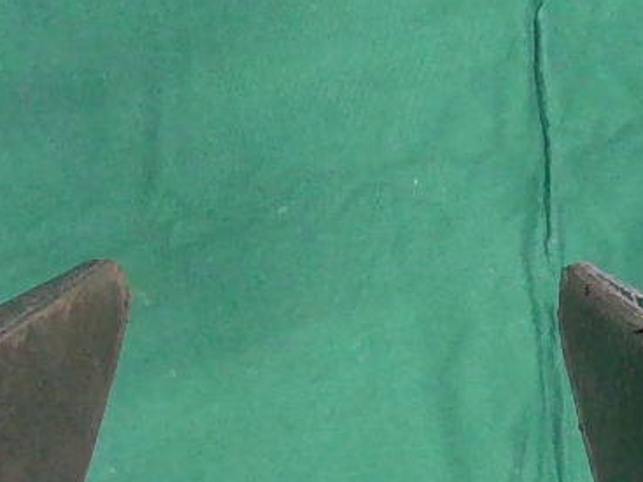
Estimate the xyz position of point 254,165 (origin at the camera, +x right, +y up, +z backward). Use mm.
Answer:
(-24, 28, -282)

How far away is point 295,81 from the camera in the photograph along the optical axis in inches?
10.98

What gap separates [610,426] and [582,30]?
248 millimetres

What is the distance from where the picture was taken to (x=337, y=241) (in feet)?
0.99

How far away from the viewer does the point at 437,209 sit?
1.040ft

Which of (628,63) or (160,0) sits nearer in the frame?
(160,0)

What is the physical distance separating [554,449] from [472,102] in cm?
18.5

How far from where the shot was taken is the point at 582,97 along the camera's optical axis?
33.0 cm

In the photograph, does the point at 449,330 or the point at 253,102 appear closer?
the point at 253,102

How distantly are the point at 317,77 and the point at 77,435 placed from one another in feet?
0.60

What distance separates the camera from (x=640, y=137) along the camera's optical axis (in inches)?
13.76

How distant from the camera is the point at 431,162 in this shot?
310 mm

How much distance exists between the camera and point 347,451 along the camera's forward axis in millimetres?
332

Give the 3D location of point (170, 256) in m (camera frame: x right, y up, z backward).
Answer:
(-0.054, -0.005, -0.279)

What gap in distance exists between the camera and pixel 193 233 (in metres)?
0.28

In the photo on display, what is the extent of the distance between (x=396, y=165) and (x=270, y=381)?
0.10 metres

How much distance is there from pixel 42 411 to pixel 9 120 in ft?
0.52

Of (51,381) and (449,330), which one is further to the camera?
(449,330)

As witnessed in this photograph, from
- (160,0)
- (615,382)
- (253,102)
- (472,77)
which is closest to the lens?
(615,382)

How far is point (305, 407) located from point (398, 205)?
0.09m

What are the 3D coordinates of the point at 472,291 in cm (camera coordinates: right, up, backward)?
(6.7, -2.2, -33.5)

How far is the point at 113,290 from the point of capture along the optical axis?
0.481ft

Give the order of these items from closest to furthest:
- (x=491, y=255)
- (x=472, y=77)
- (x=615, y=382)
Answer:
(x=615, y=382) < (x=472, y=77) < (x=491, y=255)
